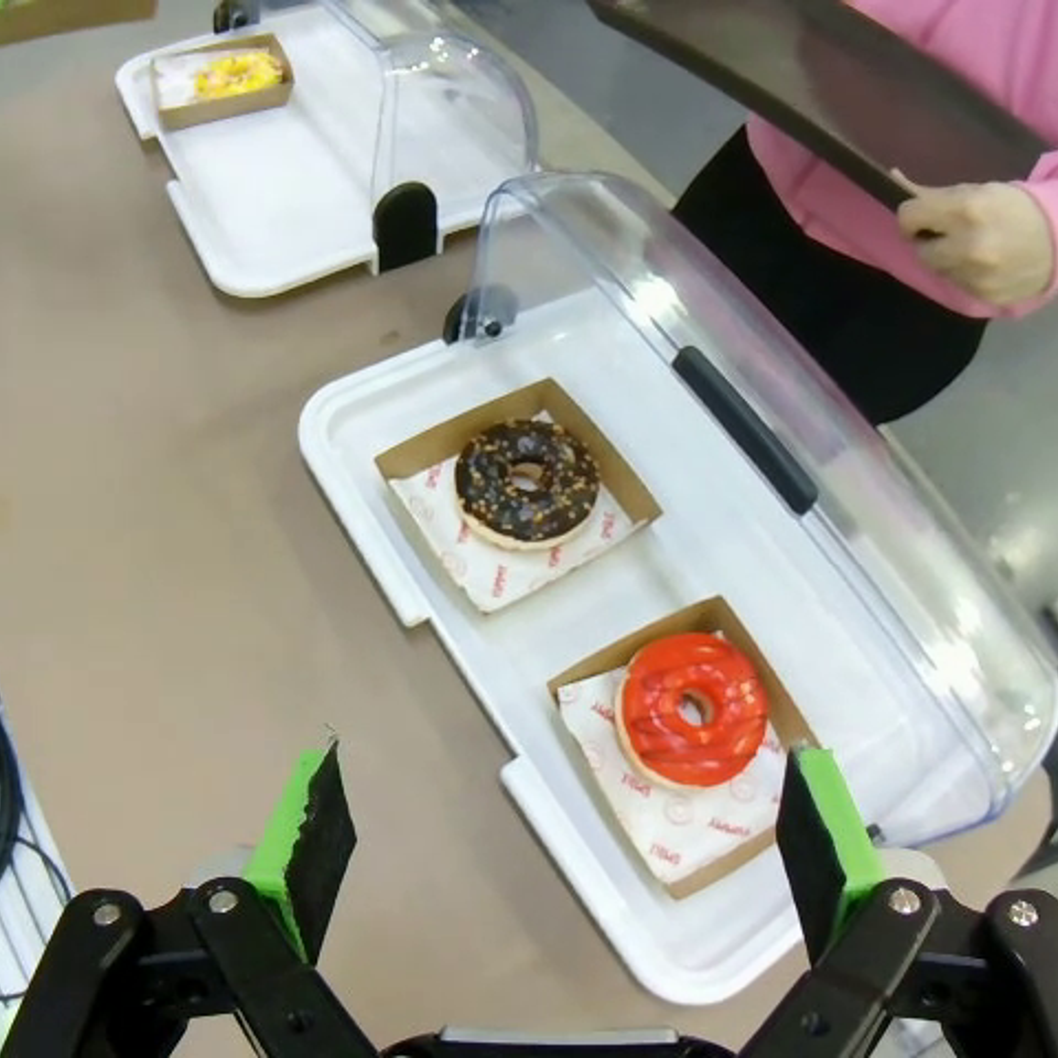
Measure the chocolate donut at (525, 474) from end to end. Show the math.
Physical size ≈ 9.2 cm
Edges: (455, 483), (598, 483)
Size in the image = 598 - 455 = 143 px
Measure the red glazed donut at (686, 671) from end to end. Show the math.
Physical size ≈ 9.0 cm
Edges: (691, 633), (691, 785)
Size in the image = 785 - 633 = 152 px
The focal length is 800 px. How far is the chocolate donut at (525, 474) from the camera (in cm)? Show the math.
Distance from the camera = focal length · physical size / size in the image = 800 · 9.2 / 143 = 51.5 cm
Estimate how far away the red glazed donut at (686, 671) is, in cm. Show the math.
Distance from the camera = focal length · physical size / size in the image = 800 · 9.0 / 152 = 47.4 cm
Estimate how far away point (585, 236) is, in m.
0.41
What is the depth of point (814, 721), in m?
0.49
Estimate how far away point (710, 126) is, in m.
2.38
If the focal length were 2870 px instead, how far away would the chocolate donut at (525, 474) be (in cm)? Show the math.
Distance from the camera = focal length · physical size / size in the image = 2870 · 9.2 / 143 = 184.6 cm
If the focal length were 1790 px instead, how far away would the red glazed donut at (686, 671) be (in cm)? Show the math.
Distance from the camera = focal length · physical size / size in the image = 1790 · 9.0 / 152 = 106.0 cm
